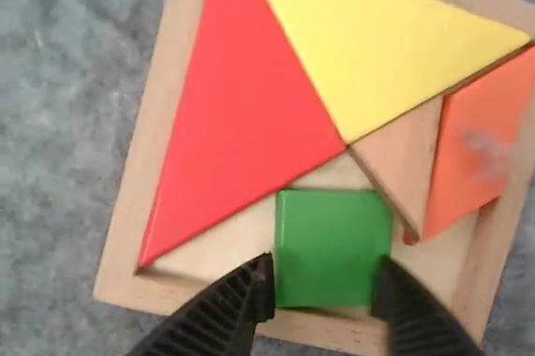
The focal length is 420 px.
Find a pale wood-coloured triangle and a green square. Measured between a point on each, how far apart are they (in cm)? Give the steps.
Pale wood-coloured triangle: pixel (398, 169), depth ≈ 13.1 cm
Green square: pixel (333, 247), depth ≈ 13.3 cm
Difference in the image plane ≈ 3.2 cm
Depth difference = 13.3 − 13.1 = 0.2 cm
Total distance = √(difference in the image plane² + depth difference²) = √(3.2² + 0.2²) = 3.2 cm
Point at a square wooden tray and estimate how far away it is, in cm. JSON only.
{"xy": [143, 163], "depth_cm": 12.5}
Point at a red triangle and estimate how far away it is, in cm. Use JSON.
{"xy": [234, 135], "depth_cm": 12.6}
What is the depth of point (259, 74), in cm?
12.6
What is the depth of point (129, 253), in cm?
12.5
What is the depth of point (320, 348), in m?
0.14
